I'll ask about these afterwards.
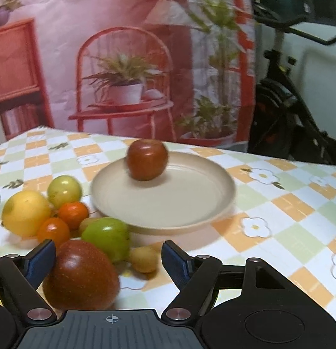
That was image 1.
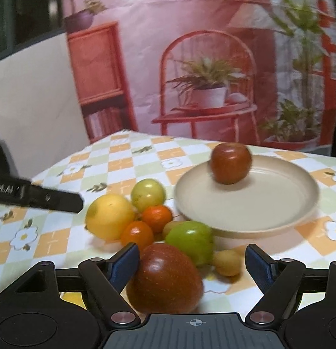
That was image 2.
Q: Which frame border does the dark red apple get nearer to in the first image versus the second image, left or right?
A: left
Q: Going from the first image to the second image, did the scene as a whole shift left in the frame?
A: no
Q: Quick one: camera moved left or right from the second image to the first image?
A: right
